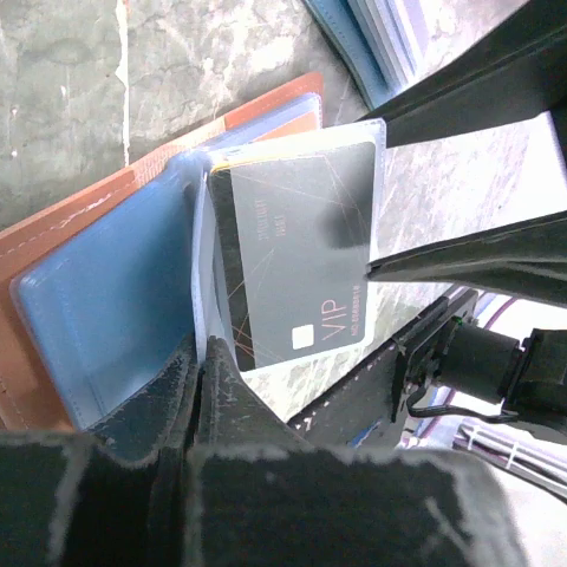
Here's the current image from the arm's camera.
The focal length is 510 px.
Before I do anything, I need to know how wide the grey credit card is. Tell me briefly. 52 millimeters
